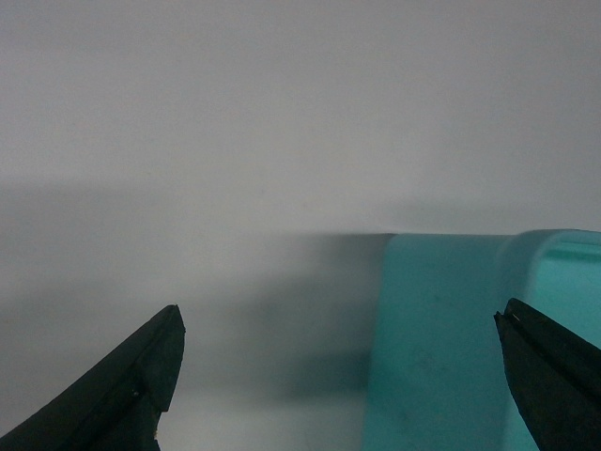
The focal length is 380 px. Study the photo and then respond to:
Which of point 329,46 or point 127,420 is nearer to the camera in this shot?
point 127,420

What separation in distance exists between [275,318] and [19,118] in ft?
0.469

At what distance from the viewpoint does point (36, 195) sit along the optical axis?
160 millimetres

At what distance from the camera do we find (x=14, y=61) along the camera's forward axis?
0.156 meters

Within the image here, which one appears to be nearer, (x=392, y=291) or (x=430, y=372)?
(x=430, y=372)

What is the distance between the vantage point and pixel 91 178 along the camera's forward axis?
0.166 meters

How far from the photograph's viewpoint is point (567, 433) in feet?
0.244

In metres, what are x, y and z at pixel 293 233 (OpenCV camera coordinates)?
(-0.008, -0.001, 0.194)

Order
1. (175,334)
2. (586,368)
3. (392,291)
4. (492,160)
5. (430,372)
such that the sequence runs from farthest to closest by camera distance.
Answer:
(492,160)
(392,291)
(430,372)
(175,334)
(586,368)

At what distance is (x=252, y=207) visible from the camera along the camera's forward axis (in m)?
0.188

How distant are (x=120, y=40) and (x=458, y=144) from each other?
183mm

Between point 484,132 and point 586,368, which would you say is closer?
point 586,368

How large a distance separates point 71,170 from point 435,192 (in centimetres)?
18.4

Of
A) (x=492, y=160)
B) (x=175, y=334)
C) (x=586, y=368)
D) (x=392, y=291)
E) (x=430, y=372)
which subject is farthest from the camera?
(x=492, y=160)

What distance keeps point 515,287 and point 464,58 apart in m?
0.164

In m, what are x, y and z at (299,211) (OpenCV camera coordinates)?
(-0.005, -0.012, 0.195)

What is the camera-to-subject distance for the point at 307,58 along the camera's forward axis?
193 millimetres

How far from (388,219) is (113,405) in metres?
0.167

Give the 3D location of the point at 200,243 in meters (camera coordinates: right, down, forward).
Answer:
(-0.052, 0.004, 0.181)

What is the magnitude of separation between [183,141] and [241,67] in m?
0.046

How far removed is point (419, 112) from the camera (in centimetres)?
21.3

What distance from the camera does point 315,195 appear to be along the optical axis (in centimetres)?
19.7

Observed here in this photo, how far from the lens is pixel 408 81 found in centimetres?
21.1
